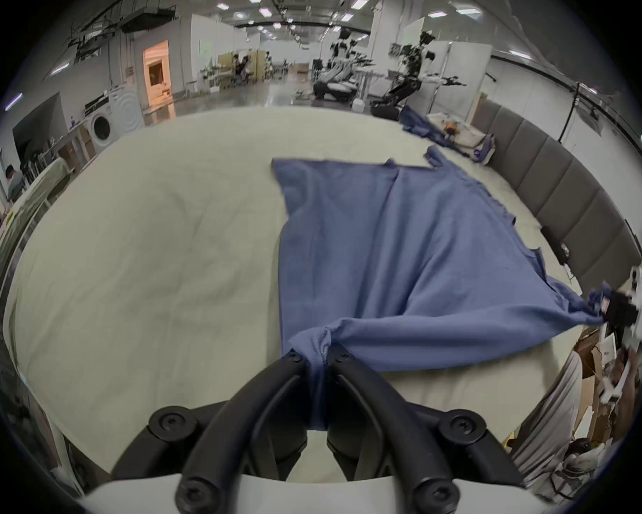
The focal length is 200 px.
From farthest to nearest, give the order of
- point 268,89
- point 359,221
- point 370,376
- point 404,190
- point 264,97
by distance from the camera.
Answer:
point 268,89 > point 264,97 > point 404,190 > point 359,221 > point 370,376

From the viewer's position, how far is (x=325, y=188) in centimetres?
31.1

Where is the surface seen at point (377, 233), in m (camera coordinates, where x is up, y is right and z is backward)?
(0.030, 0.072, -0.244)

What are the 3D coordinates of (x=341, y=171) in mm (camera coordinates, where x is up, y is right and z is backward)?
(164, 40, -356)

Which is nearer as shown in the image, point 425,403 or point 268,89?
point 425,403

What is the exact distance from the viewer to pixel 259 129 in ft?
1.621

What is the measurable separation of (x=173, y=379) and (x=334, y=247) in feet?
0.715

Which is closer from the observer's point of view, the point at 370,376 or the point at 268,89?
the point at 370,376

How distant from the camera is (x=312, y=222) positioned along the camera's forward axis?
0.840 feet

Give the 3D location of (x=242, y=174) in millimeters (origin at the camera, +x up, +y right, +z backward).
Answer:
(152, -143, -327)

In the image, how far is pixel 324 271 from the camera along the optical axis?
0.204 metres

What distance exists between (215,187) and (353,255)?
0.258m

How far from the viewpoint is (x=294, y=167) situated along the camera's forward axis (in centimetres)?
33.9

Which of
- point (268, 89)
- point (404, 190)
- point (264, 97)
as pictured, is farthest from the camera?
point (268, 89)

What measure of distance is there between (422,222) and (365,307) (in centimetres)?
16.3

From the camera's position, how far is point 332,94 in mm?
2900

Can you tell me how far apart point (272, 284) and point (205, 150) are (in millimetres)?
420

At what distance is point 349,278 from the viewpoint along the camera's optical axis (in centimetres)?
19.7

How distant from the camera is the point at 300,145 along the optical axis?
0.431 m

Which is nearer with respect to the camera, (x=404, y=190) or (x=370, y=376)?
(x=370, y=376)

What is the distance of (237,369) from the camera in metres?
0.145

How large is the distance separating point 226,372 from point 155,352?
0.080 metres

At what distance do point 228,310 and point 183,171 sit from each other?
13.30 inches
